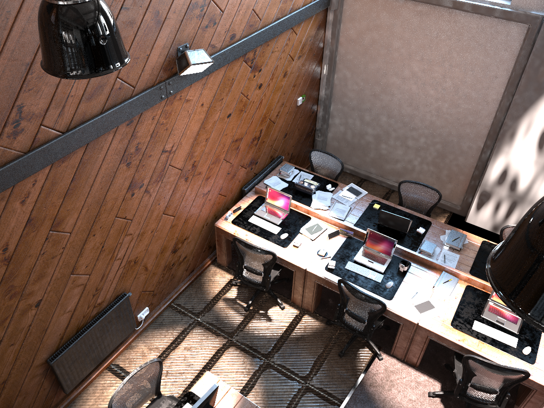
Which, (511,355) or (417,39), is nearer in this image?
(511,355)

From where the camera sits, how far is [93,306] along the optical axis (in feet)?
15.8

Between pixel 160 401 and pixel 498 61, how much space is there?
18.5ft

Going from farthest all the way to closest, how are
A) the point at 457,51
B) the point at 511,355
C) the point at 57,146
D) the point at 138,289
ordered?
the point at 457,51 → the point at 138,289 → the point at 511,355 → the point at 57,146

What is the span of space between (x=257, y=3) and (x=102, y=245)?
3.12m

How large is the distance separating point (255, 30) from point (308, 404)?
13.9 ft

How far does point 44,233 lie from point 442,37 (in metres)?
5.35

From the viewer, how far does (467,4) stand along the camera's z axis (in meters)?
5.81

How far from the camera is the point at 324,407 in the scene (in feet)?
16.5

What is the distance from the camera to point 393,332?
5774 millimetres

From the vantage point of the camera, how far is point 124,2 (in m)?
3.75

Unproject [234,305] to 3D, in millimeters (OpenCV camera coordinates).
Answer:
(-487, 1304, 6037)

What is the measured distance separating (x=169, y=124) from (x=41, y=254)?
1719mm

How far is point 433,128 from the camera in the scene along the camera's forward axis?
7.02 m

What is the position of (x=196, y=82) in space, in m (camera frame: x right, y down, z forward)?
(-0.78, -1.26, 4.88)

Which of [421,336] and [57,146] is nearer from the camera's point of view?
[57,146]

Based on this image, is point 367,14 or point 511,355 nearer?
point 511,355

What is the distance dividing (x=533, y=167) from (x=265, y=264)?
3.75m

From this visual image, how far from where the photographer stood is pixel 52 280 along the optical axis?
166 inches

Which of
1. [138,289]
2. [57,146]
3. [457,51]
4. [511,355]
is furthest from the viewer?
[457,51]

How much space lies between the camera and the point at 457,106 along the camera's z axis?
6.63 metres

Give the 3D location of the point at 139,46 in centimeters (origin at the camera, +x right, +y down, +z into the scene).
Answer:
(-114, -136, 405)

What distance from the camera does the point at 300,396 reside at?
5139 millimetres
